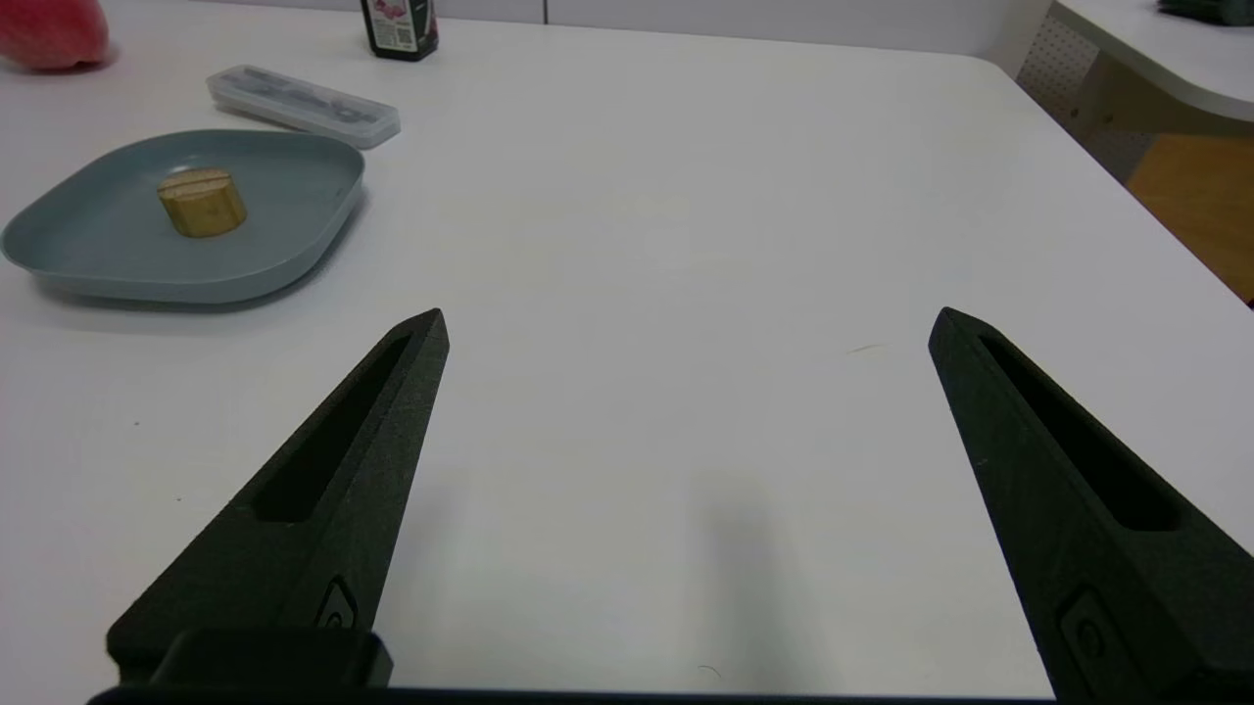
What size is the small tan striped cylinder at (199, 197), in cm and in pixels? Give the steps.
Actual span ≈ 3.4 cm
Edge pixels: (188, 169), (215, 235)
Span in pixels = √((215 − 188)² + (235 − 169)²) = 71 px
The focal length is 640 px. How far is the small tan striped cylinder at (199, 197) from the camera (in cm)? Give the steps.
Distance from the camera = focal length × actual span ÷ span in pixels = 640 × 3.4 ÷ 71 = 30.6 cm
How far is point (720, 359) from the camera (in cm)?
26.8
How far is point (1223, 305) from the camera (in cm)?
31.4
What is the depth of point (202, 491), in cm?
21.0
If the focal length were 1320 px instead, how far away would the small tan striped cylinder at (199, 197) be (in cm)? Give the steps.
Distance from the camera = focal length × actual span ÷ span in pixels = 1320 × 3.4 ÷ 71 = 63.2 cm
